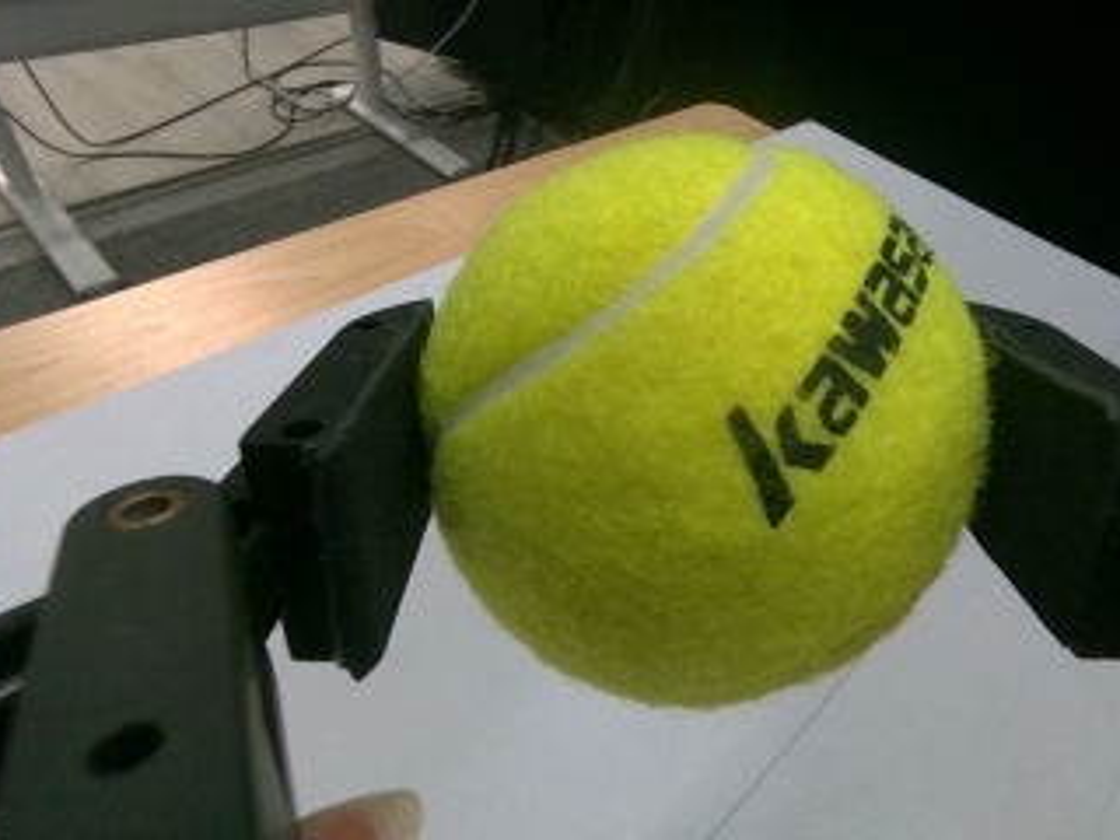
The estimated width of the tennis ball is 6.4 cm.
